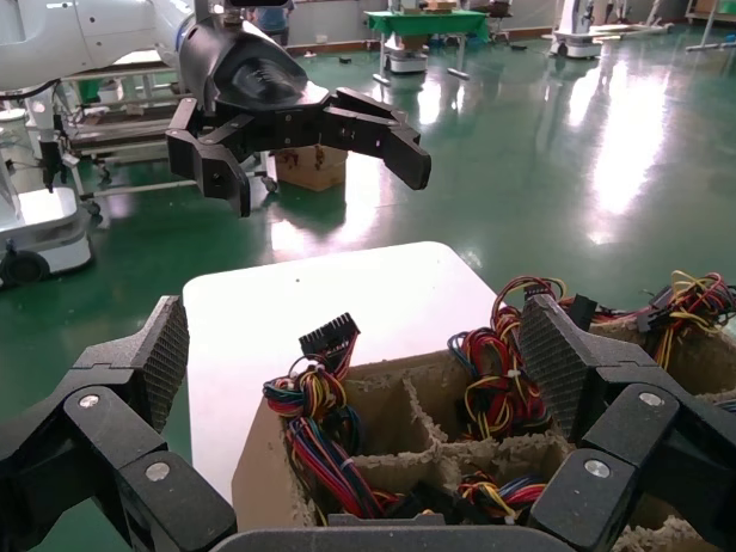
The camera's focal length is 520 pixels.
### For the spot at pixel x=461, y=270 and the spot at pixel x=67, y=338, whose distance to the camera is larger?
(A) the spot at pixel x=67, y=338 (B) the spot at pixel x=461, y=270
A

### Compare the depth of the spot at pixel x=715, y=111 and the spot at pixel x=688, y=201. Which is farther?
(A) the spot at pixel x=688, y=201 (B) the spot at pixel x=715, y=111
B

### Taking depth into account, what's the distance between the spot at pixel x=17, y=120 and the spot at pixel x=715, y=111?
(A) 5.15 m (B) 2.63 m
A

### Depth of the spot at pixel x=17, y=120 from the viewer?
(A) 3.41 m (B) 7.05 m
A

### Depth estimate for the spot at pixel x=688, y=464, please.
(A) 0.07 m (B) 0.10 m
B

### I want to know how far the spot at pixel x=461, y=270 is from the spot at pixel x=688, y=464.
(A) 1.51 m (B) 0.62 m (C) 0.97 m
C

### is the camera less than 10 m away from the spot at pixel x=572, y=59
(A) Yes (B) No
A

